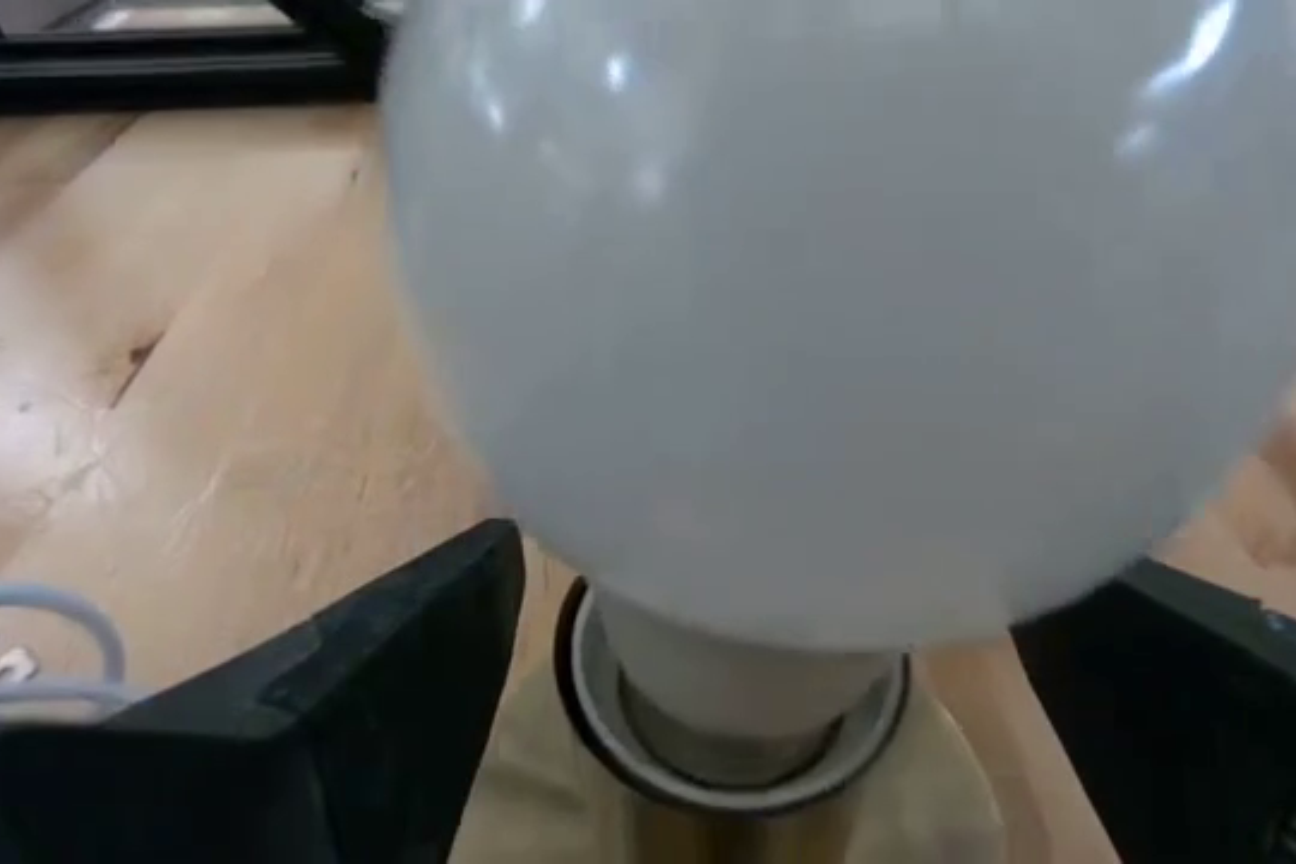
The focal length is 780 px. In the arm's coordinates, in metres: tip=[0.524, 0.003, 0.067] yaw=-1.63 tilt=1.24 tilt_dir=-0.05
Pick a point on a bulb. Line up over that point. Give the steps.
Bulb: pixel (831, 159)
Going straight down, the gripper lands at: (750, 779)
Gap right in the picture: about -0.001 m
Gap up in the picture: about -0.029 m (measured in the arm's xy plane; from this camera angle, the point appears above the landing spot)
Picture right, in the arm's axes = (cos(yaw), sin(yaw)) = (cos(-1.63), sin(-1.63)) = (-0.059, -0.998)
Picture up, in the arm's axes = (-sin(yaw), cos(yaw)) = (0.998, -0.059)
Move = gap right * picture right + gap up * picture up = -0.001 * (-0.059, -0.998) + (-0.029) * (0.998, -0.059) = (-0.029, 0.003) m
New position = tip + move = (0.524, 0.003) + (-0.029, 0.003) = (0.495, 0.006) m
Distance to move = sqrt((-0.029)^2 + 0.003^2) = 0.029 m
Lined up before the move (within 0.02 m)? 0.029 >= 0.02, so no
